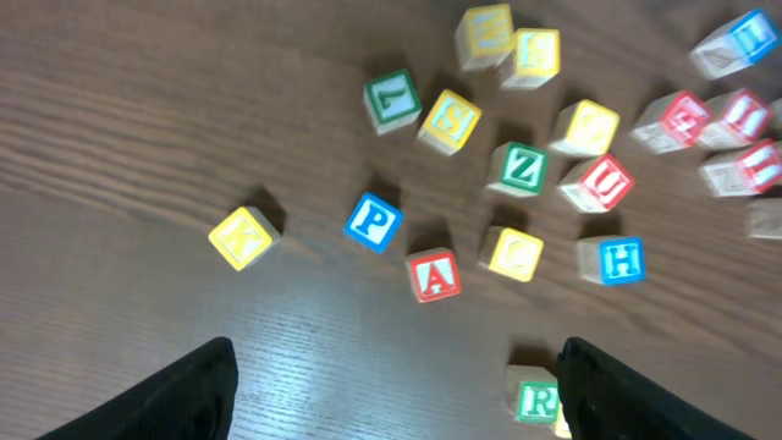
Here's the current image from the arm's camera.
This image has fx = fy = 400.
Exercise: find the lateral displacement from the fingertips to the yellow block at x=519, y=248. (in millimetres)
85 mm right or so.
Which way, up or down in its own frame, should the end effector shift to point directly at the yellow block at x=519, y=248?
Go down.
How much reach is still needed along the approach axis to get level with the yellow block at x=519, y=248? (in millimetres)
About 162 mm.
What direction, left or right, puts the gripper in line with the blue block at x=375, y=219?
left
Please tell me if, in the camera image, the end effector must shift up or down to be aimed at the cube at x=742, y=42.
I'd say up.
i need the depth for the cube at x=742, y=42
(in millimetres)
I'd say 278 mm.
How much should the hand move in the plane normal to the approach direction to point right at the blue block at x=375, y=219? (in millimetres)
Move 11 mm left and 41 mm down.
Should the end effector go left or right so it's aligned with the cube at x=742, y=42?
Pretty sure it's right.
